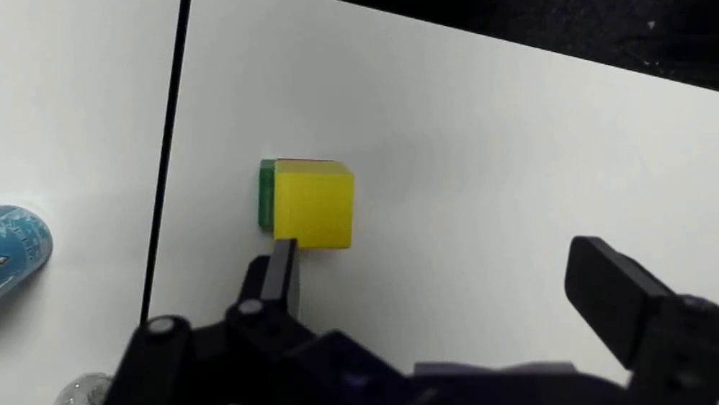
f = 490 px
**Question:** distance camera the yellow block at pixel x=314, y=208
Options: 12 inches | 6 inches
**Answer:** 12 inches

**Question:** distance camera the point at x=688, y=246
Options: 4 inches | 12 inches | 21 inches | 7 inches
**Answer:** 21 inches

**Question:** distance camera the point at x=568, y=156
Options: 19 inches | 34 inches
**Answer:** 19 inches

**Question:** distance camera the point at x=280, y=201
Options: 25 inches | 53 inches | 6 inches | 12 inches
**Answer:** 12 inches

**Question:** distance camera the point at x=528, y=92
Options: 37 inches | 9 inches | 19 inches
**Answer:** 19 inches

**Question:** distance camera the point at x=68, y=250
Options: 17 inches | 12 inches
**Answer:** 17 inches

